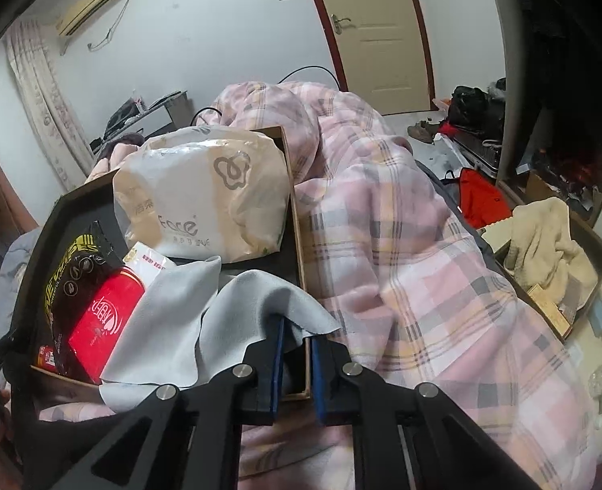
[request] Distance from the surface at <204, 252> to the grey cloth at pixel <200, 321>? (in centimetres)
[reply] 4.8 centimetres.
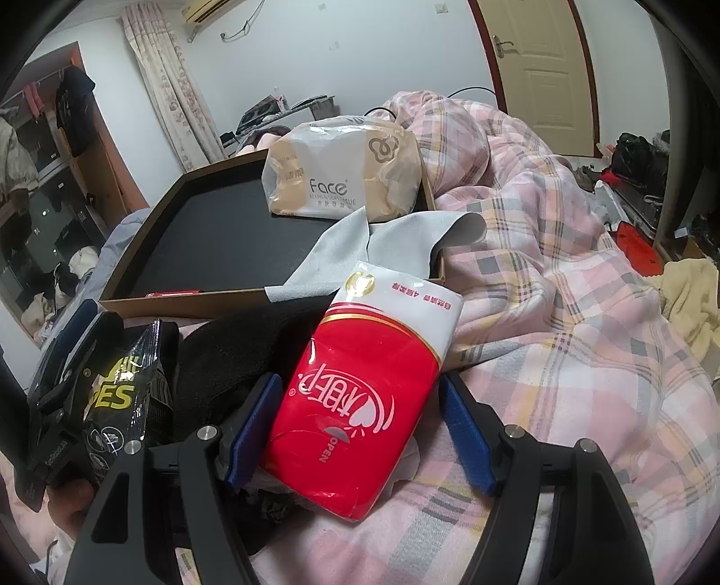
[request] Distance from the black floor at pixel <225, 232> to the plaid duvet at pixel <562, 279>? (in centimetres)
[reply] 31.5 centimetres.
